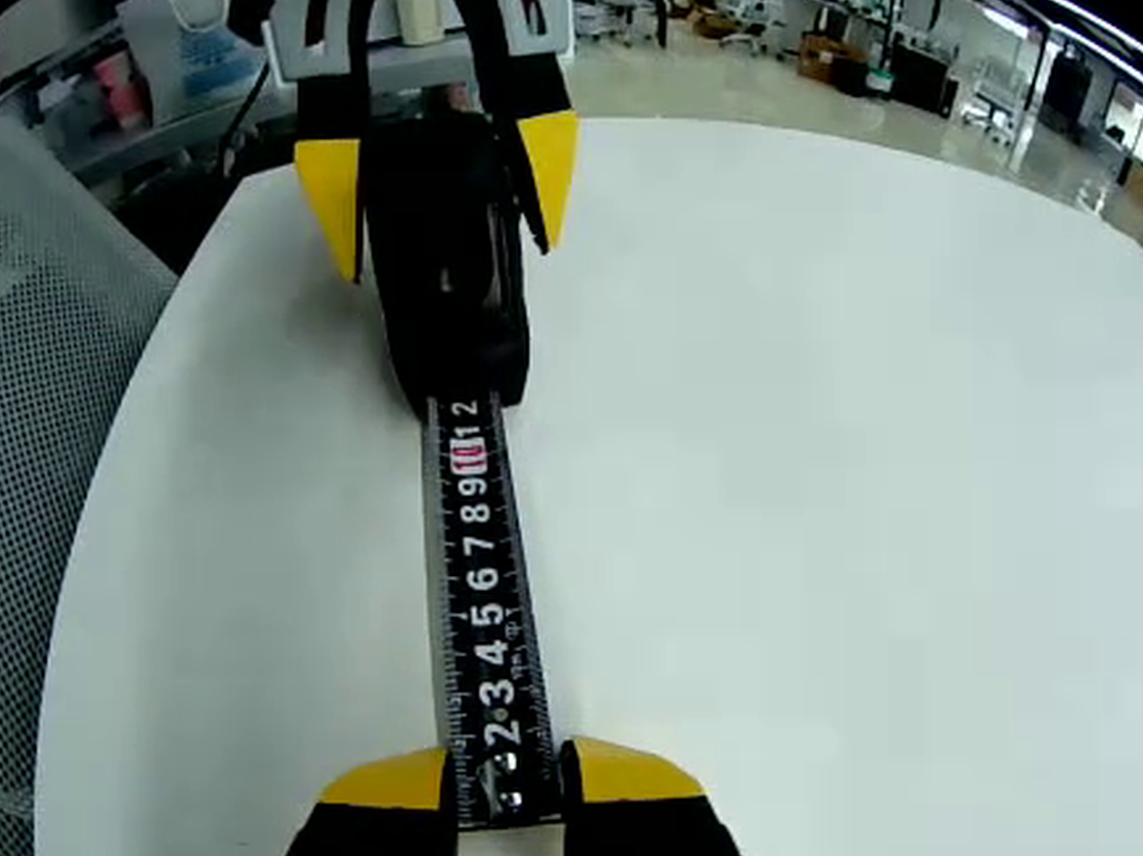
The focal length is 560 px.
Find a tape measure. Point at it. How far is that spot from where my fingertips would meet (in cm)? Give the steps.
Where the fingertips would meet: pixel (533, 740), depth ≈ 12.5 cm
Tape measure: pixel (483, 596), depth ≈ 14.0 cm
Ahead = object depth − fingertip depth = 14.0 − 12.5 = 1.5 cm
Right of the fingertips ≈ -1.3 cm
Down from the fingertips ≈ -3.3 cm
Total distance = √(ahead² + right² + down²) = √(1.5² + (-1.3)² + (-3.3)²) = 3.9 cm
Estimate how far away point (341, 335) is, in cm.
21.7
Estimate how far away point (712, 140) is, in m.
0.326
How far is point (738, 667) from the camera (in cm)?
13.5
